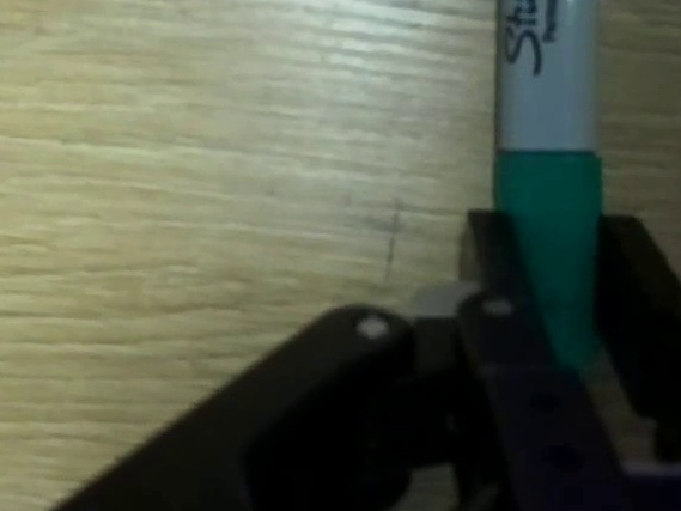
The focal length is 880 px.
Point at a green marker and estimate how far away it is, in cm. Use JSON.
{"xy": [545, 25], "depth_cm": 16.5}
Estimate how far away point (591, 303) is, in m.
0.165
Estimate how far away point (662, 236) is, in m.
0.183
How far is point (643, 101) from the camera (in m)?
0.182
